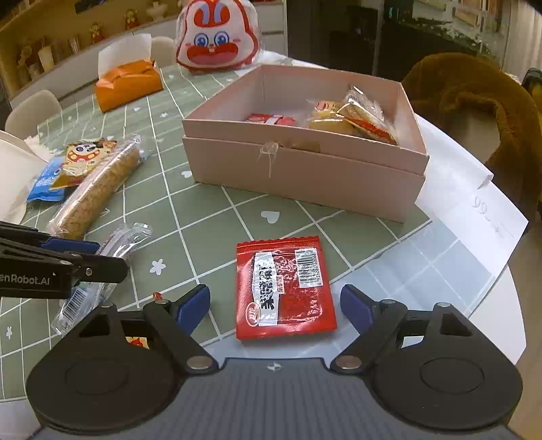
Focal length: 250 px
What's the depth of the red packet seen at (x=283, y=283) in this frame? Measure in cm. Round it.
16
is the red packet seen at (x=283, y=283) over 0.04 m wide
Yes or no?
Yes.
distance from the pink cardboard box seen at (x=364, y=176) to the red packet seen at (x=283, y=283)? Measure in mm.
97
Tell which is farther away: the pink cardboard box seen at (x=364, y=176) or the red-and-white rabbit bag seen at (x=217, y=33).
red-and-white rabbit bag
